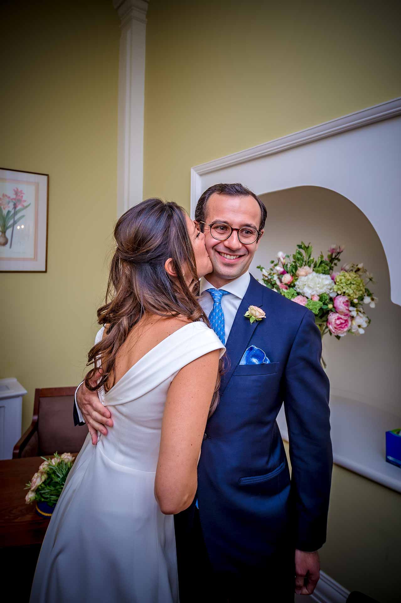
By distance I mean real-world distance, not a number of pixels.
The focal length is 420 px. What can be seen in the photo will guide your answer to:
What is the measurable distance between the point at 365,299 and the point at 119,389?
1467 millimetres

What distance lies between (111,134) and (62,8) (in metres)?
1.02

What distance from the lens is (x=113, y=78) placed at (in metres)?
3.63

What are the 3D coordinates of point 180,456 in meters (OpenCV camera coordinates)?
(-0.05, 0.38, 1.02)

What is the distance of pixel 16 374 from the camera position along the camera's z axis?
3.40 meters

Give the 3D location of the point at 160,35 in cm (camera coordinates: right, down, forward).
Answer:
(-32, -213, 334)

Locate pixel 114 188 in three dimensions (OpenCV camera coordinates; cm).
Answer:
(-77, -101, 373)

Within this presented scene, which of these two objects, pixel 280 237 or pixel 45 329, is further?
pixel 45 329

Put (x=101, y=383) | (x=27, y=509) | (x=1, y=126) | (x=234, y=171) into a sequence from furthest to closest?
1. (x=1, y=126)
2. (x=234, y=171)
3. (x=27, y=509)
4. (x=101, y=383)

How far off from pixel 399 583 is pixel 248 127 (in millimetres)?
2536

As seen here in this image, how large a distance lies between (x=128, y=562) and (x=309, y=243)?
183 centimetres

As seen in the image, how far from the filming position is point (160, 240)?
1.22 metres

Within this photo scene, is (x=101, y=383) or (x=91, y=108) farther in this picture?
(x=91, y=108)

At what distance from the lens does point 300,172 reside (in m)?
2.18

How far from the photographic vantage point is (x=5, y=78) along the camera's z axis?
3.22 m

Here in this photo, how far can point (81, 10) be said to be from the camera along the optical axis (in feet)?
11.4

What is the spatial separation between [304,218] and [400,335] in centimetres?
96

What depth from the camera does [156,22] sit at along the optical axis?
3.38m

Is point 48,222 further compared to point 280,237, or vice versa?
point 48,222

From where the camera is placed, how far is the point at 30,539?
167cm

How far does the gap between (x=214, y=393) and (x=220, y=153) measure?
187 cm

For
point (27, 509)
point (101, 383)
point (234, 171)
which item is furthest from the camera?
point (234, 171)

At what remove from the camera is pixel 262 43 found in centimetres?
240
